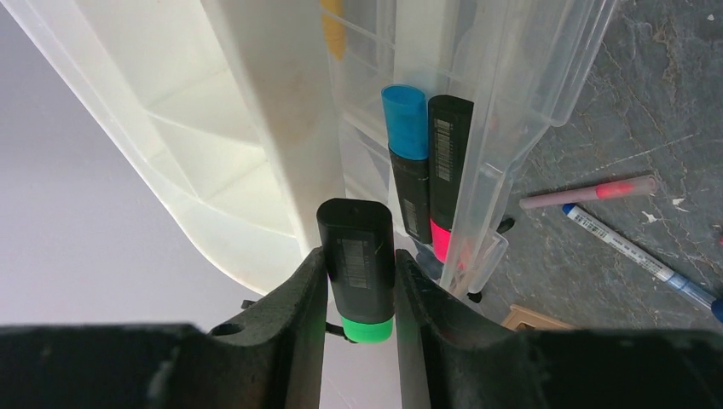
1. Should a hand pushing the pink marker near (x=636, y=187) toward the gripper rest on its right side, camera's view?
yes
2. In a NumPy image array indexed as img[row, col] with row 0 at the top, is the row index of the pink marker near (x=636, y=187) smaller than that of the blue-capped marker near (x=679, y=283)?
yes
